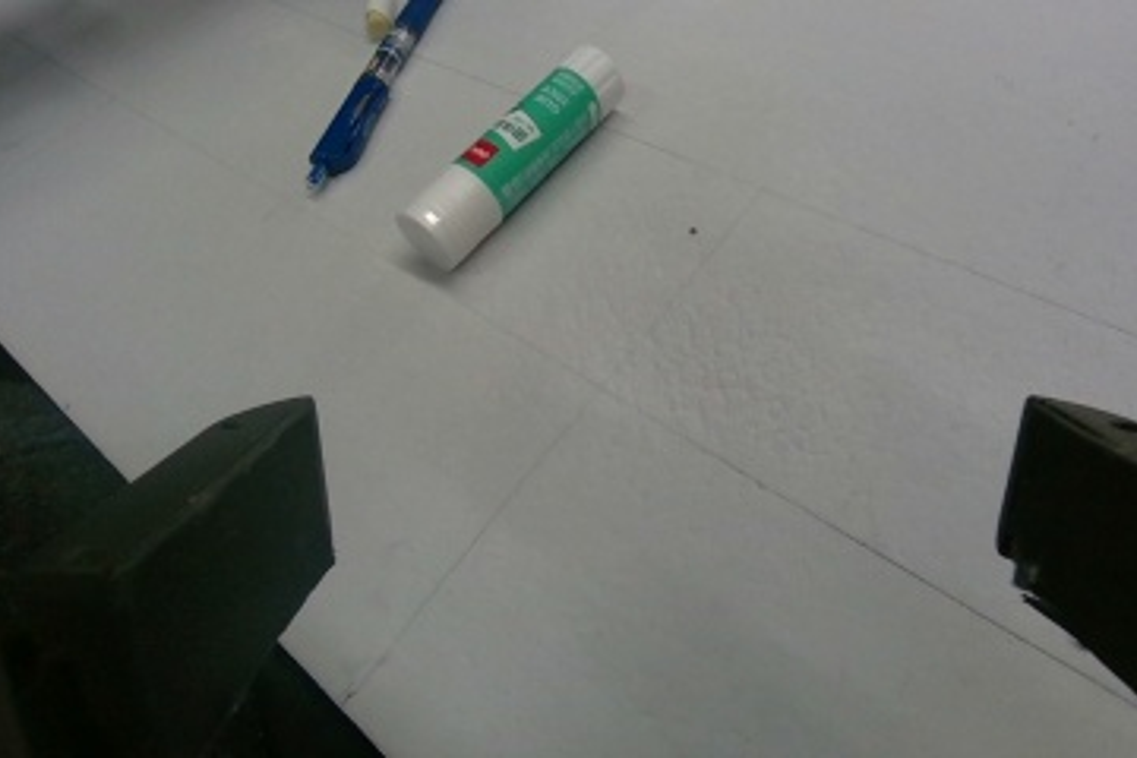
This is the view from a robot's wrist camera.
gripper opening for the glue stick: 2.4 cm.
true distance the pen at pixel column 364, row 93 to the glue stick at pixel column 513, row 134: 9.2 cm.
the glue stick actual length: 10.0 cm.
